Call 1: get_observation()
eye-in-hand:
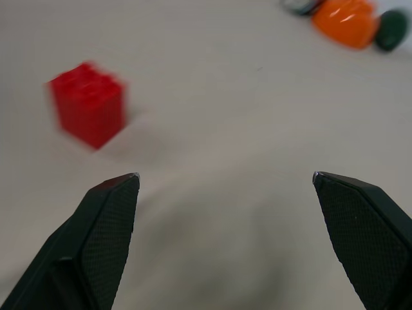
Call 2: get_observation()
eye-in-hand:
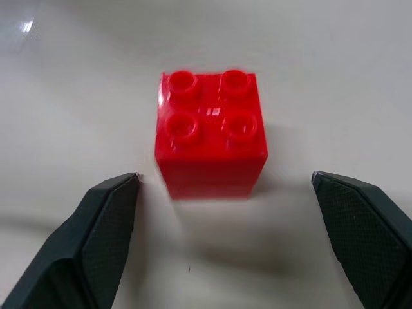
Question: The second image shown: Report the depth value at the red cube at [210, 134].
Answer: 0.077 meters

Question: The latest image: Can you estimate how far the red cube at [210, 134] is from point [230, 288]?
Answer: 0.053 meters

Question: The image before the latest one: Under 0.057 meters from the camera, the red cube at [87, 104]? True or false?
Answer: False

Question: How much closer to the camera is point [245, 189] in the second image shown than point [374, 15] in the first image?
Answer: 0.309 meters

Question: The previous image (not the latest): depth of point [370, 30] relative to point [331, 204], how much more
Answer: 0.305 meters

